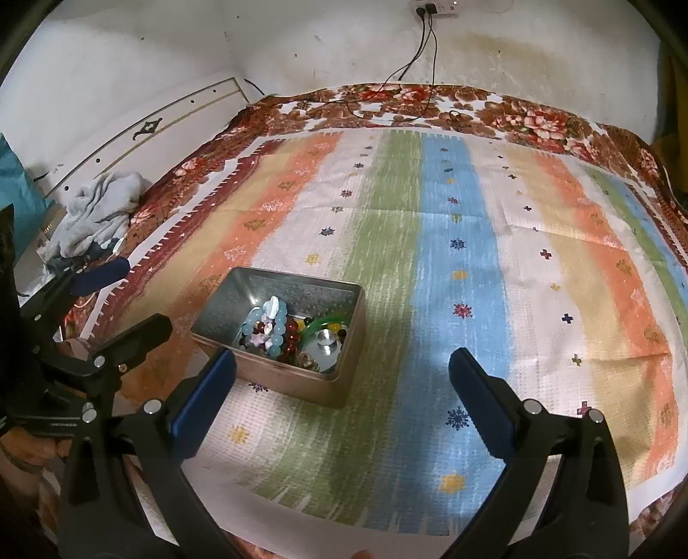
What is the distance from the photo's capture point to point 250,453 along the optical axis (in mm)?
191

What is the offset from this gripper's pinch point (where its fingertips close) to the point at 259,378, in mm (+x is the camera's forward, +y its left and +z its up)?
(90, 77, -54)

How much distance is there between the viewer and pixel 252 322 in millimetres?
266

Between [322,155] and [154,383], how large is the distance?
1.909 feet

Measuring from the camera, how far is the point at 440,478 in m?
0.156

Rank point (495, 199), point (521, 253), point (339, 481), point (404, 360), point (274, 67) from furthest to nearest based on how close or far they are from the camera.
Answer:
point (274, 67) > point (495, 199) > point (521, 253) > point (404, 360) > point (339, 481)

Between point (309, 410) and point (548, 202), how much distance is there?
0.532 meters

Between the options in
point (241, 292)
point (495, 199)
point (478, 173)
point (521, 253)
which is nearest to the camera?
point (241, 292)

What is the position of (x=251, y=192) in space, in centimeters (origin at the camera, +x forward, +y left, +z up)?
(52.2, 19.8, 18.5)

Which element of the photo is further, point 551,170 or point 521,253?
point 551,170

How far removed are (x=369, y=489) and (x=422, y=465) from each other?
1.84 inches

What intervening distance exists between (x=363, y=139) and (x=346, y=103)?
0.373 meters

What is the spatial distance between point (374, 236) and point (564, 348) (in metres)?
0.294

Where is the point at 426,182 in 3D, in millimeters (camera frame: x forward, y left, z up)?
(458, -155, 181)

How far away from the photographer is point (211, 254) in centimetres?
39.1

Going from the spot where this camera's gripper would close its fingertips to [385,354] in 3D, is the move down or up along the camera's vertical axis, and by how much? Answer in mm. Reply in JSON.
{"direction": "down", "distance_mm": 38}

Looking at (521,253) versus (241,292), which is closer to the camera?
(241,292)

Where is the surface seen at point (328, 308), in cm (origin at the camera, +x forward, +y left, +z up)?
(26.7, 1.6, -3.1)

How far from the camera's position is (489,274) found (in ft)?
0.975

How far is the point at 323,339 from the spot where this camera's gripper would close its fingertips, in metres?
0.142

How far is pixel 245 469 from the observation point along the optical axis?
0.179 m

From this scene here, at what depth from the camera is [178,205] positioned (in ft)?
1.776

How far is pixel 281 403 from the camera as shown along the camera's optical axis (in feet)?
0.740

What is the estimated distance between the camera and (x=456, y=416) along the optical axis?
0.192 metres

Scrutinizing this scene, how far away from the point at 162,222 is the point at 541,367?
0.718m

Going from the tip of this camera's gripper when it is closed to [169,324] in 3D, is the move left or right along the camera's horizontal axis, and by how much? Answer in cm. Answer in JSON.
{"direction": "left", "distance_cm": 9.8}

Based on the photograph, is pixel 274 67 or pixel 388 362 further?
pixel 274 67
